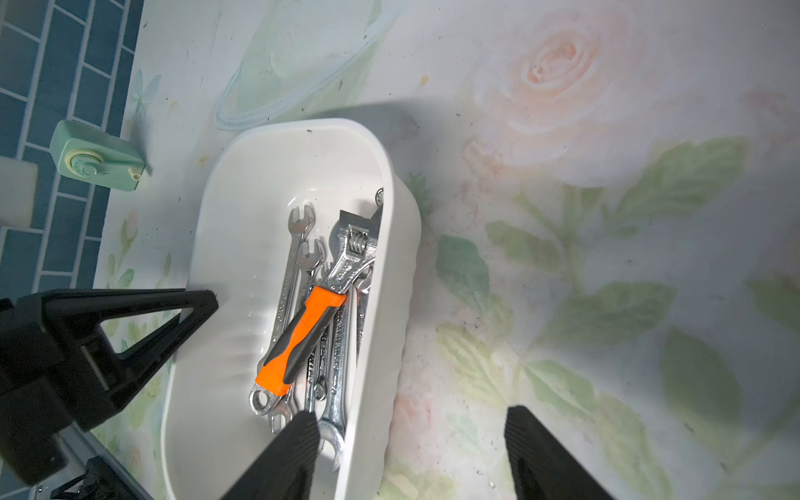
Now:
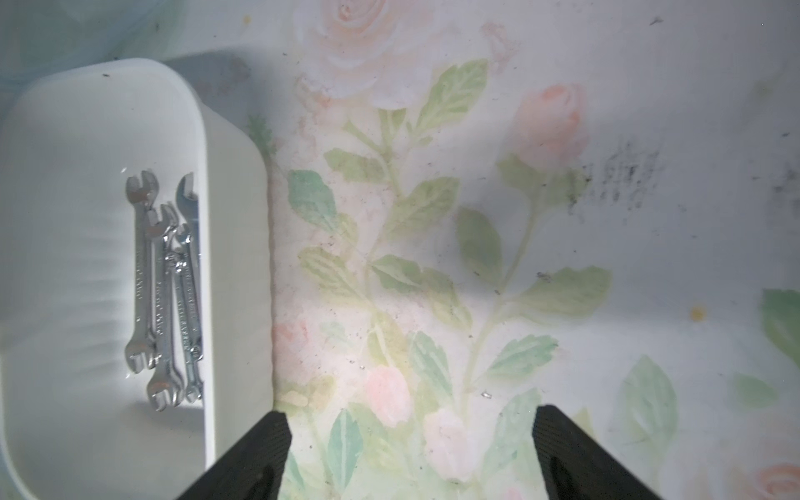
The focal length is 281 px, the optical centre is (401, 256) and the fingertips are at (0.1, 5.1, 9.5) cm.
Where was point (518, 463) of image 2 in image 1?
out of view
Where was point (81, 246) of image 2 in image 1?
[245, 264]
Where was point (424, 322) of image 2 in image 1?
[591, 464]
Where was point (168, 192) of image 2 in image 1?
[322, 228]
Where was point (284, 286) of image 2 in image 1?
[415, 356]
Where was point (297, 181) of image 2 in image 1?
[449, 248]
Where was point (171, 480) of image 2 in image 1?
out of view
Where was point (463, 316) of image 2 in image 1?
[657, 480]
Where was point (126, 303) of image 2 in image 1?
[267, 321]
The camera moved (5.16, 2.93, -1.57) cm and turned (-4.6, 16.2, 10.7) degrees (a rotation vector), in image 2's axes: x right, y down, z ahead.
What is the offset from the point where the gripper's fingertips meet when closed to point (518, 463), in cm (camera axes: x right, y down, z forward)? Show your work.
Match in image 1: out of view, so can't triangulate
Depth by eye ≈ 17.7 cm
Right of the camera ≈ 7.4 cm
Down from the camera ≈ 12.2 cm
From the fingertips = (right, down, depth) - fingertips = (7.4, 12.2, 17.7) - (0.1, 5.1, 9.5) = (7.3, 7.1, 8.2) cm
If I closed now, would that point be between the fingertips? no
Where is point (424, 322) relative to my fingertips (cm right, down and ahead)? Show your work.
Match in image 1: (591, 464)
Lens distortion: small
Without the rotation = (591, 464) rotated by (4.6, -16.2, -10.7) degrees = (512, 381)
Disparity in x = 512 - 424 = 88 px
Pixels from centre = 512 - 401 = 111 px
Depth = (focal length · move right - pixels from centre · move ahead) / disparity = (281 · 5.16 - 111 · (-1.57)) / 88 = (1449.96 - (-174.27)) / 88 = 1624.23 / 88 = 18.5 cm
Right of the camera ≈ 1.5 cm
Down from the camera ≈ 4.0 cm
From the fingertips = (right, down, depth) - fingertips = (1.5, 4.0, 18.5) - (0.1, 5.1, 9.5) = (1.4, -1.1, 9.0) cm
If I closed now, would that point be between the fingertips? no
